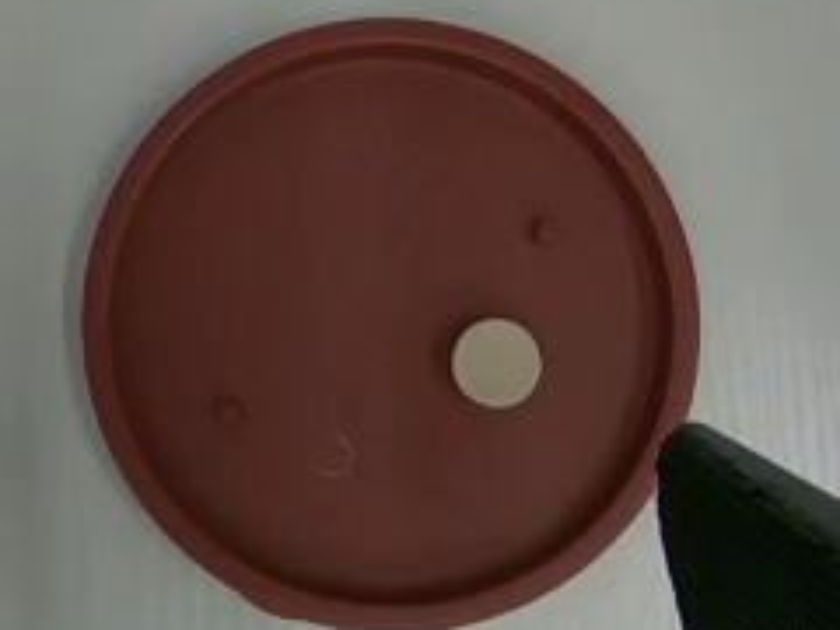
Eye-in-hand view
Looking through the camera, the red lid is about 0.330m away.
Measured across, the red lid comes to 0.143m.
